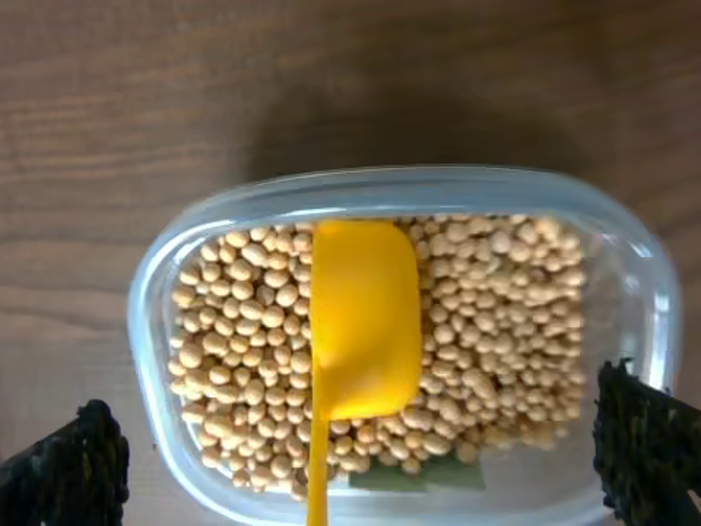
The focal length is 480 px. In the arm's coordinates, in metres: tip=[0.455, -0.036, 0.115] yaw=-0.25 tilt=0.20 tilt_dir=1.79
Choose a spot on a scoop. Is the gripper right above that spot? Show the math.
Scoop: at (364, 336)
Going straight down, the gripper lands at: (355, 347)
Error right in the picture ~ 0.003 m
Error up in the picture ~ 0.002 m
Picture right, in the arm's axes = (cos(yaw), sin(yaw)) = (cos(-0.25), sin(-0.25)) = (0.969, -0.247)
Picture up, in the arm's axes = (-sin(yaw), cos(yaw)) = (0.247, 0.969)
Move = error right * picture right + error up * picture up = 0.003 * (0.969, -0.247) + 0.002 * (0.247, 0.969) = (0.003, 0.001) m
Target = tip + move = (0.455, -0.036) + (0.003, 0.001) = (0.458, -0.035) m
Distance to move = sqrt(0.003**2 + 0.001**2) = 0.003 m
Lined up (within 0.02 m)? 0.003 < 0.02, so yes
